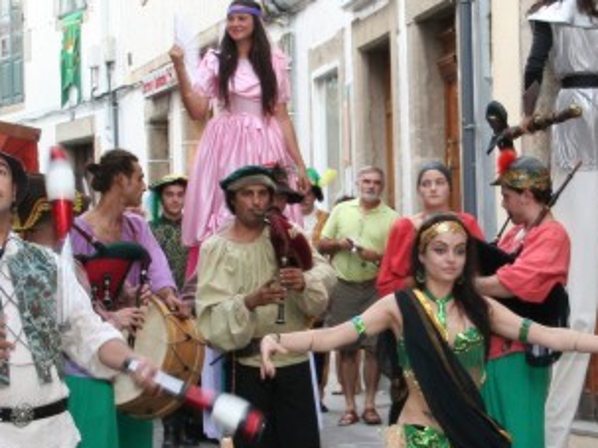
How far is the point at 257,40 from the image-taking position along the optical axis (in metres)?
11.1

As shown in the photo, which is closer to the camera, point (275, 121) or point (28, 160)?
point (275, 121)

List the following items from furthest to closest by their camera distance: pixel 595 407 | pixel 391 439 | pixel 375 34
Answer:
pixel 375 34
pixel 595 407
pixel 391 439

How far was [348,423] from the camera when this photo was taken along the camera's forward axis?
14.9 meters

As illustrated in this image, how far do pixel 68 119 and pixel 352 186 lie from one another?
13.2m

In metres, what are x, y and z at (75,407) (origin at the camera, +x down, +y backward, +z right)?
(0.79, -8.79, -0.96)

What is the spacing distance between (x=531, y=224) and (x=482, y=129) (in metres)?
5.29

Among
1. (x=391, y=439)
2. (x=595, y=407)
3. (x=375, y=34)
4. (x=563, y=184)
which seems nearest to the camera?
(x=391, y=439)

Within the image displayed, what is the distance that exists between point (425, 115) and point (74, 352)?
995 cm

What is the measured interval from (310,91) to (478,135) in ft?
21.3

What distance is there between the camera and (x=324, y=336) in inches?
280

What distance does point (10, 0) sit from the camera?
3359cm

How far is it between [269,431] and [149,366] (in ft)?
11.2

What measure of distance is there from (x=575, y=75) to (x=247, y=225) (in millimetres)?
1866

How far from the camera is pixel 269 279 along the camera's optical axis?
9.45 m

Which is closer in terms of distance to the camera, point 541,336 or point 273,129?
point 541,336

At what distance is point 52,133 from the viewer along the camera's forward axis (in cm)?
3215

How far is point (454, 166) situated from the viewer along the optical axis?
15976mm

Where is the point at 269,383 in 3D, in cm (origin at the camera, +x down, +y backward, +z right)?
(74, -946, -14)

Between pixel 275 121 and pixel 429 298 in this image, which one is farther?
pixel 275 121

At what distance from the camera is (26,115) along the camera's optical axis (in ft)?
109

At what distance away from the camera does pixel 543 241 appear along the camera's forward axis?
902cm

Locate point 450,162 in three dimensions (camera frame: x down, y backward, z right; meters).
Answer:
(-0.48, -16.13, 1.20)
